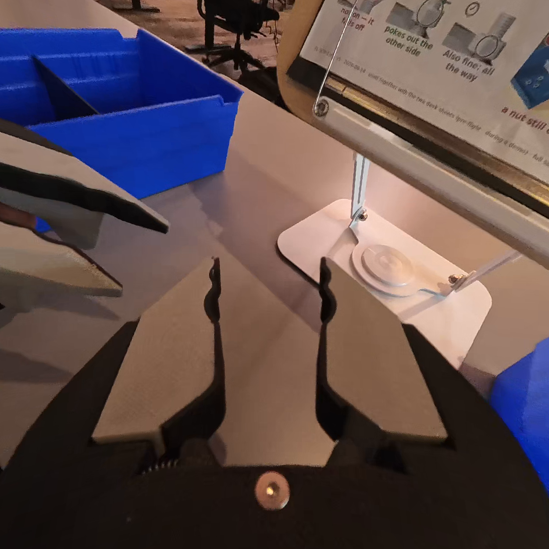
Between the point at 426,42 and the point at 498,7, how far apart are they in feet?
0.119

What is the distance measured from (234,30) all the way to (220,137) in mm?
2727

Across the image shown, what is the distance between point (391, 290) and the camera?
31.8cm

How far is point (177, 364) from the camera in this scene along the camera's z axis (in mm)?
76

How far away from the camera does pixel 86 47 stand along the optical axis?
1.259 feet

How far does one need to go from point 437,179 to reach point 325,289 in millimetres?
131

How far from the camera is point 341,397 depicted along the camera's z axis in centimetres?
6.8

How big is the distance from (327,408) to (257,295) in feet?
0.723

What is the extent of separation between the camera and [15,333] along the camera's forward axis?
221 millimetres

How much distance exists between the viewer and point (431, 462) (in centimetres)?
5.6

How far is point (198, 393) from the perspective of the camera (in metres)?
0.069

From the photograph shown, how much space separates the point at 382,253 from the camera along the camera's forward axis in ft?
1.153

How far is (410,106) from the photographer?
205mm

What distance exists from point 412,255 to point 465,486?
351mm

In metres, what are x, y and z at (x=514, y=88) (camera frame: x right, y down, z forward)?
(0.137, -0.106, 0.176)

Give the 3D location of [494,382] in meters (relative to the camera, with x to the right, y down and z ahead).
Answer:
(0.207, 0.103, 0.278)

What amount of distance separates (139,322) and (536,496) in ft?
0.328

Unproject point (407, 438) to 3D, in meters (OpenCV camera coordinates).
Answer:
(0.028, 0.034, 0.061)
